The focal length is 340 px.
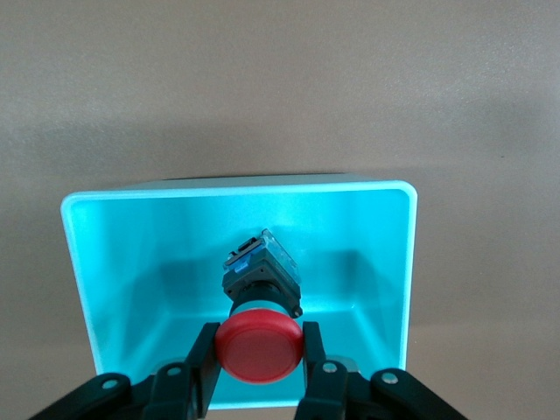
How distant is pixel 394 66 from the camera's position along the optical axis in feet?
0.617

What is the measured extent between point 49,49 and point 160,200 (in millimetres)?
100

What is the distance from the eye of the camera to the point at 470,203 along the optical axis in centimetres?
21.0

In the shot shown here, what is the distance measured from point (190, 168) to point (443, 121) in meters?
0.151

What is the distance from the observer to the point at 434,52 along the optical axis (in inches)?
7.34

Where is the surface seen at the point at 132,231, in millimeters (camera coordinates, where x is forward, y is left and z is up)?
(184, 82, -10)

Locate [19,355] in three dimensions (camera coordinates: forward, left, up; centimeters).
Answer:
(23.3, 18.2, -9.8)

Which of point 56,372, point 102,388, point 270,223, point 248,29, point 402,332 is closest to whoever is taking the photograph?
point 102,388

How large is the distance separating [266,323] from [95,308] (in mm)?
79

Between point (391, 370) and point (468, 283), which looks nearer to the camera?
point (391, 370)

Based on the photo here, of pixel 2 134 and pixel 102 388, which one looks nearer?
pixel 102 388

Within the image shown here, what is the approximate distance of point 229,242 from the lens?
214 mm

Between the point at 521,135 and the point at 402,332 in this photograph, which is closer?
the point at 402,332

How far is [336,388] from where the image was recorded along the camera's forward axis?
10.4 cm

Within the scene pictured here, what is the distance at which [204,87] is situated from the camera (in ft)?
0.620

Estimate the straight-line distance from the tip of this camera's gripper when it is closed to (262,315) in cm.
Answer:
3.7

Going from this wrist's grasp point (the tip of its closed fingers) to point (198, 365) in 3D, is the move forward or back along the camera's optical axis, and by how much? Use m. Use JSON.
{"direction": "back", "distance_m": 0.041}

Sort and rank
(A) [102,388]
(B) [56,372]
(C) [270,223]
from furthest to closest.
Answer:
(B) [56,372] > (C) [270,223] > (A) [102,388]

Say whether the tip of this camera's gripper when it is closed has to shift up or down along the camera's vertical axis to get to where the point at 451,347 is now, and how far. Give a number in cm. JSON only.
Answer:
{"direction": "down", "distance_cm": 3.2}

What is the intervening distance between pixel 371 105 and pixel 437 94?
0.038 m

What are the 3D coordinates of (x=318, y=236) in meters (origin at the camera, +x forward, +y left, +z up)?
(0.213, -0.022, -0.014)

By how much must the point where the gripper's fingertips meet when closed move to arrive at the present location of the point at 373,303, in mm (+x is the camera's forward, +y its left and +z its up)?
(24, -61, 13)

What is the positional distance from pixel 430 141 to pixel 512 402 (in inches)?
8.21

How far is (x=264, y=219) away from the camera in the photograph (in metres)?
0.210

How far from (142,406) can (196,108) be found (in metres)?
0.148

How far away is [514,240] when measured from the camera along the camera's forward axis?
0.711 feet

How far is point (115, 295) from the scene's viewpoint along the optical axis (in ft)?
0.548
